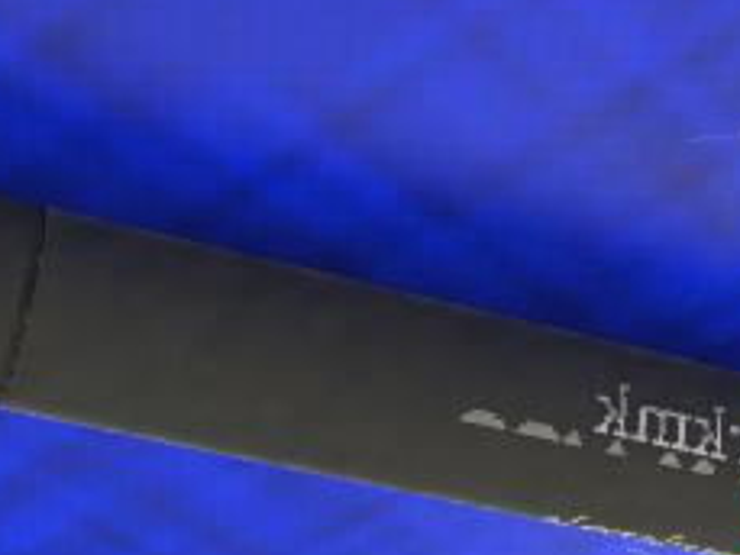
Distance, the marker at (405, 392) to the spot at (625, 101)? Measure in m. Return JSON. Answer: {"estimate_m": 0.031}
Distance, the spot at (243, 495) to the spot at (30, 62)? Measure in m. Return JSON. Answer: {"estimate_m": 0.065}
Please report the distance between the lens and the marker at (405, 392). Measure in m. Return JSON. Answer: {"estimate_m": 0.125}
